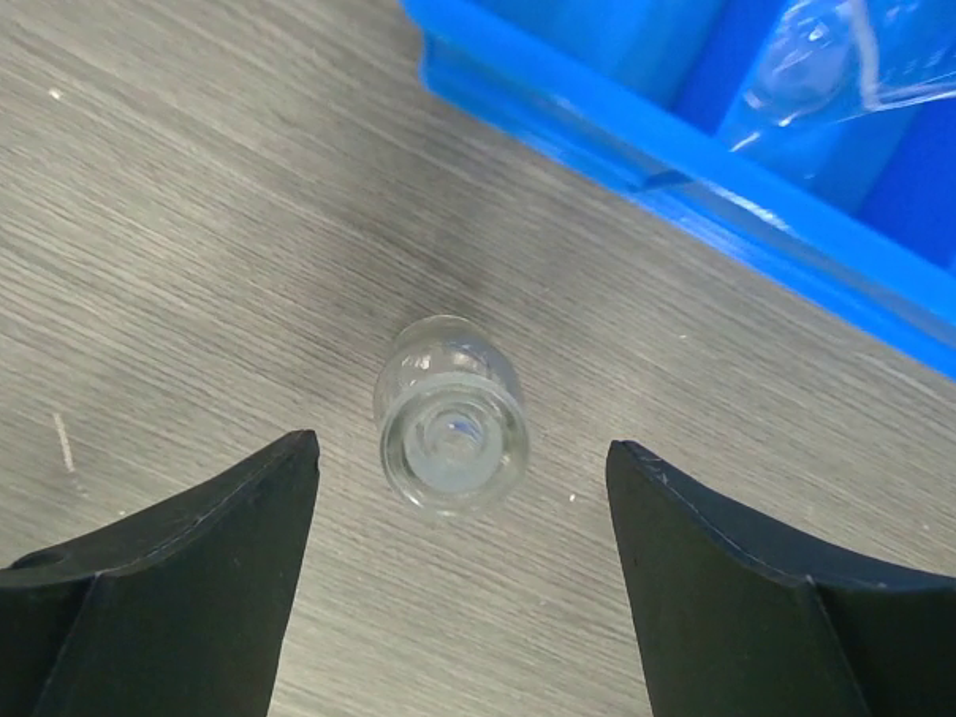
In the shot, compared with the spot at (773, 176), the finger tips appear lower.
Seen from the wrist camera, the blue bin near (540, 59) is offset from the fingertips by 1.8 cm to the right.
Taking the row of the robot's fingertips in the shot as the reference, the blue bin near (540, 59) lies above it.
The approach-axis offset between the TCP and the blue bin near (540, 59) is 6.0 cm.
